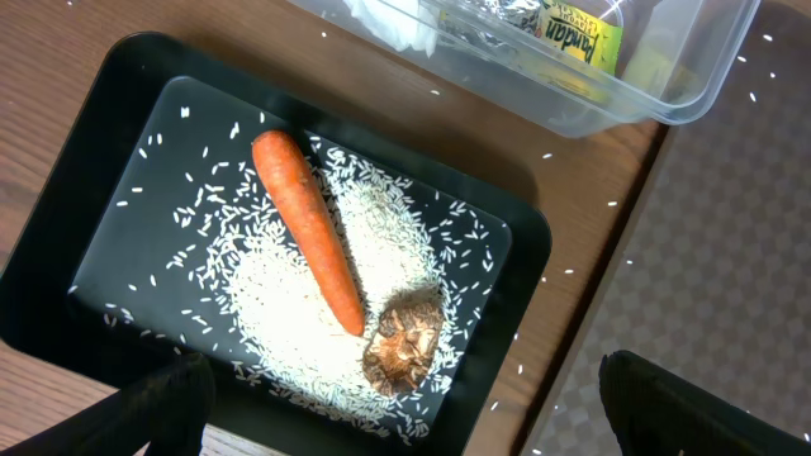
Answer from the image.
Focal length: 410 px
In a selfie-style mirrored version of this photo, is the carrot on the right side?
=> yes
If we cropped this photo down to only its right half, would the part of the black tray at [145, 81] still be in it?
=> no
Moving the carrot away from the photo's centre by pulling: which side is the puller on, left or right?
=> left
